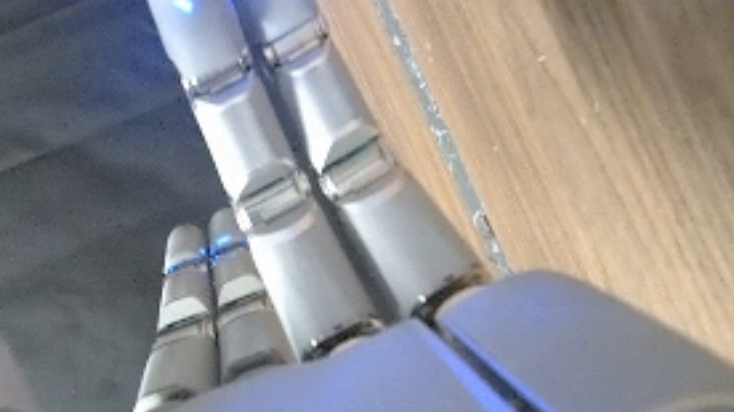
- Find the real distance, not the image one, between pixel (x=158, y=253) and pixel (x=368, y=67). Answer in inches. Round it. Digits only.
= 10
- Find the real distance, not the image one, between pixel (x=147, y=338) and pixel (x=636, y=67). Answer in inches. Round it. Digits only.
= 17
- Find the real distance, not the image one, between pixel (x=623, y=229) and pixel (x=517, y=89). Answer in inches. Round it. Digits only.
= 2
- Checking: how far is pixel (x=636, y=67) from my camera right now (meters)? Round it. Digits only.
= 0.17
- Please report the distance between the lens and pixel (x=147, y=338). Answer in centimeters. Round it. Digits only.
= 48
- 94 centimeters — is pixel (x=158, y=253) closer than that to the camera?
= yes
